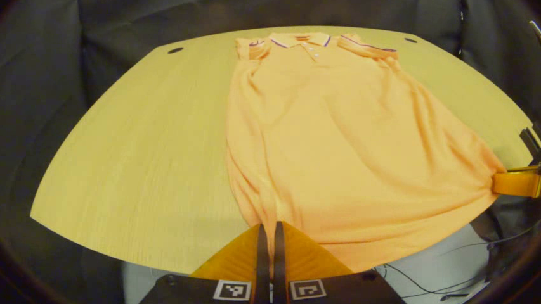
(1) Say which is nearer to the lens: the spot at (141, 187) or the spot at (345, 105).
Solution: The spot at (141, 187)
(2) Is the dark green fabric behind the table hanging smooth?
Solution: It's black, not green, and it's wrinkled.
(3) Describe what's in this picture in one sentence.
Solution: A yellow-orange polo shirt is spread out on a light wooden table with dark fabric behind it, with gripper fingers at its hem and another gripper at its lower right corner.
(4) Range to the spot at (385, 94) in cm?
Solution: 27.3 cm
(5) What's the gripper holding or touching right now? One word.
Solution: Shirt
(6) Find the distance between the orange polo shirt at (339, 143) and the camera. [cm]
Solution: 21.8 cm
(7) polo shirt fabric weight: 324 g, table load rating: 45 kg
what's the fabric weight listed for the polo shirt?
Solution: The polo shirt's fabric weight is listed as 324 g.
